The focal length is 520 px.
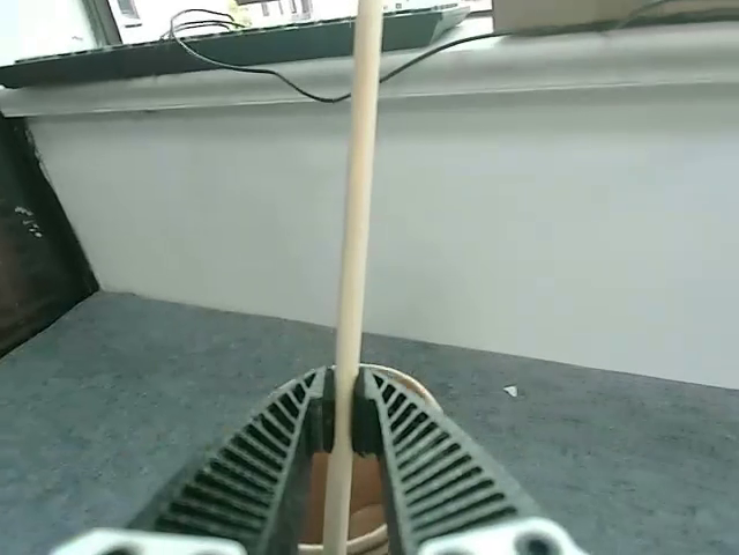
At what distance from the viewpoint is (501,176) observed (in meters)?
0.397

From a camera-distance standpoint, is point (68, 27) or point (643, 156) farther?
point (68, 27)

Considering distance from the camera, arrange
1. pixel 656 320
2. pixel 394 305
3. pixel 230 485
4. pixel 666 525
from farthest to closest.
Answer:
1. pixel 394 305
2. pixel 656 320
3. pixel 666 525
4. pixel 230 485

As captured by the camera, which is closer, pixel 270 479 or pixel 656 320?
pixel 270 479

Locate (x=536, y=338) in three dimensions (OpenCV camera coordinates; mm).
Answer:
(137, 53, 464)

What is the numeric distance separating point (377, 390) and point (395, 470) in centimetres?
2.6

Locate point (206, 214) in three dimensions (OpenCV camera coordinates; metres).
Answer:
(-0.185, -0.067, 0.548)

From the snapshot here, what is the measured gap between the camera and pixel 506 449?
394 millimetres

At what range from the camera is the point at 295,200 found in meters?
0.491

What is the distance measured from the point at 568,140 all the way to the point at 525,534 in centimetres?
33.6

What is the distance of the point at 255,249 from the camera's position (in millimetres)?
545

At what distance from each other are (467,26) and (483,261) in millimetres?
183

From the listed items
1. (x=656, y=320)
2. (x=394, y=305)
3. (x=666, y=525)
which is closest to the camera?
(x=666, y=525)

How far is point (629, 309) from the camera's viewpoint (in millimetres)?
413

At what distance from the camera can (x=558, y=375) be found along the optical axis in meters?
0.454

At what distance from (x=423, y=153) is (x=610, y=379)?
0.804ft

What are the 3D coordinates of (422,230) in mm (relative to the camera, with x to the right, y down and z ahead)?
(34, -41, 452)

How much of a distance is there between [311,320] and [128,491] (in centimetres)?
23.4

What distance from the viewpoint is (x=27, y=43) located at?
588 millimetres

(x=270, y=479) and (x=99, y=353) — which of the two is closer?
(x=270, y=479)

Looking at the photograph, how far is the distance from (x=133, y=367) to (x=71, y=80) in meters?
0.293

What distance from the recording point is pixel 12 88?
0.524 meters

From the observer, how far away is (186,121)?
0.491m
